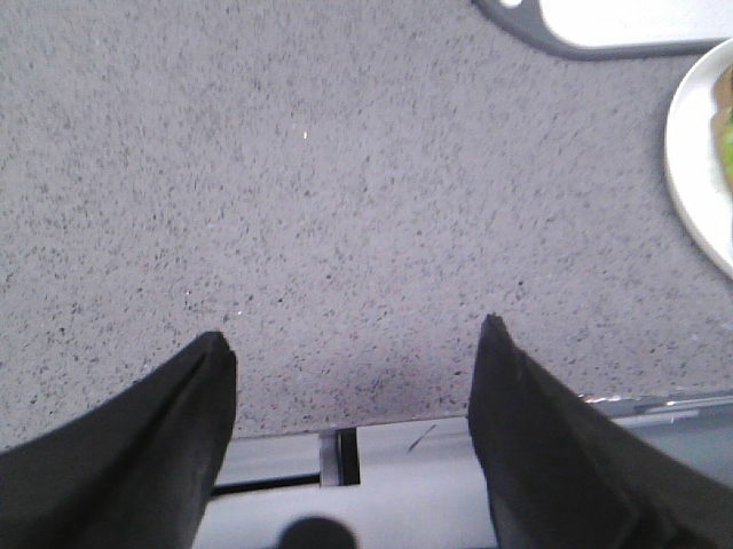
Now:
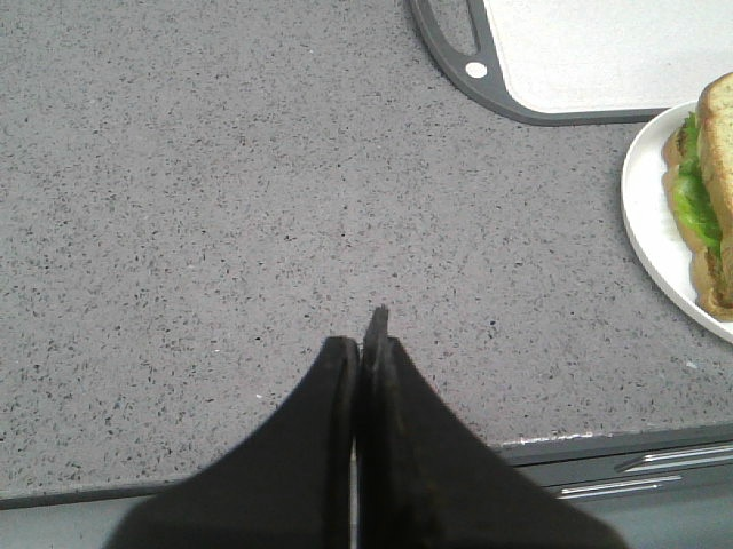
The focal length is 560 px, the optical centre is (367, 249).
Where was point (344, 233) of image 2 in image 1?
[366, 188]
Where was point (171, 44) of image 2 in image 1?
out of view
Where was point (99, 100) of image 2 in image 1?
[104, 40]
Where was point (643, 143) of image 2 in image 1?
[692, 81]
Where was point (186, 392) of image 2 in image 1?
hidden
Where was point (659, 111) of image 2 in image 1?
[712, 43]
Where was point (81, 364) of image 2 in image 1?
[106, 327]
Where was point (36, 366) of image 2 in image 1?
[61, 329]
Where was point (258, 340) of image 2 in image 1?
[280, 302]
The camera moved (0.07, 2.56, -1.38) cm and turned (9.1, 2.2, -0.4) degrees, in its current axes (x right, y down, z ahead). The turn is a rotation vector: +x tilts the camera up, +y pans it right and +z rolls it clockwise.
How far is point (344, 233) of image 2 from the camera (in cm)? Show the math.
In image 1: (366, 188)
Lens distortion: small
Corrected for the turn = (366, 188) rotated by (-9.1, -2.2, 0.4) degrees = (345, 277)
Disparity in y = 277 - 233 = 44 px
Pixels from centre = 277 - 249 = 28 px
Depth = (focal length · move down - pixels from centre · move ahead) / disparity = (560 · 2.56 - 28 · (-1.38)) / 44 = (1433.6 - (-38.64)) / 44 = 1472.24 / 44 = 33.5 cm
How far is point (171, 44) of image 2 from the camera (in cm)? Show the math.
In image 1: out of view, so can't triangulate
Estimated depth ≈ 41.4 cm
